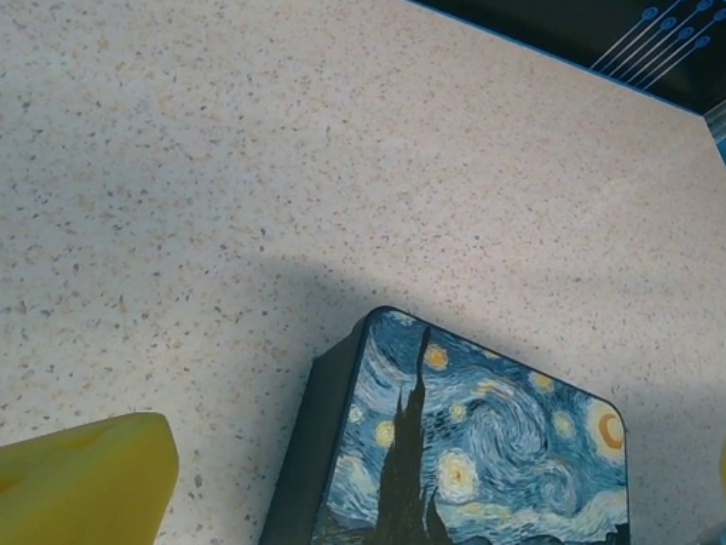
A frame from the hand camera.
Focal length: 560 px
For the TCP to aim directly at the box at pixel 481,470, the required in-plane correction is 1 in to the right and 6 in down.
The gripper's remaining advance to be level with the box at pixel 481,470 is 5 in.
